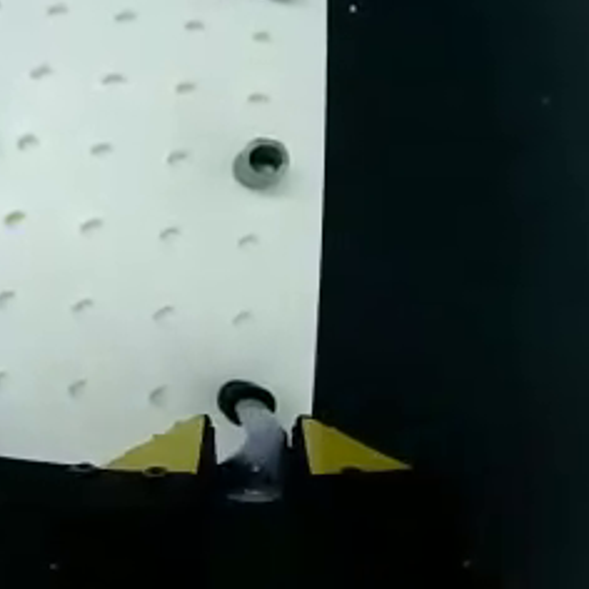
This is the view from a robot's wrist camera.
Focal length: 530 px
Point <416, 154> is 0.0 cm above the tabletop.
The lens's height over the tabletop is 13.9 cm.
